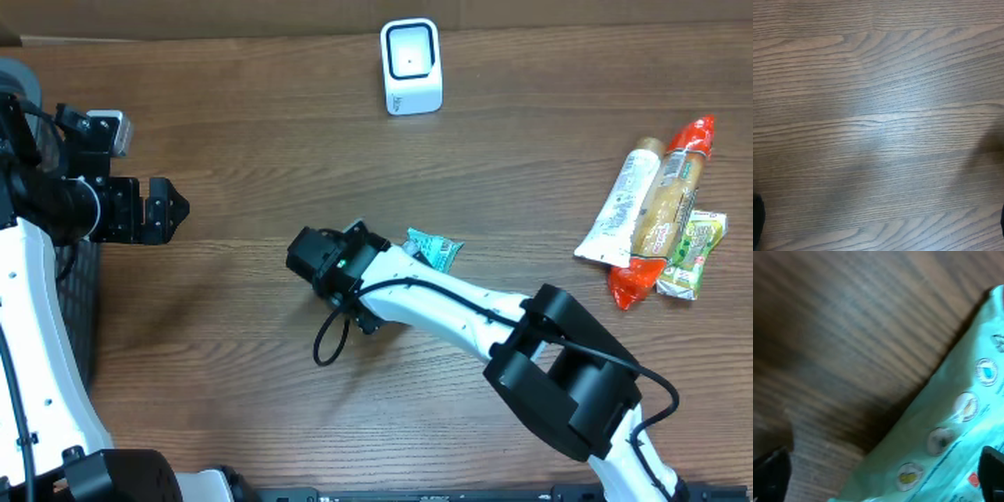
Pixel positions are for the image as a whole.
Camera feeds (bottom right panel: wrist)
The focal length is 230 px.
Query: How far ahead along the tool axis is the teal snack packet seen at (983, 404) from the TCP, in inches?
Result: about 0.6 inches
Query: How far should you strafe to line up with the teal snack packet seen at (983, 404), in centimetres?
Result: 4.6 centimetres right
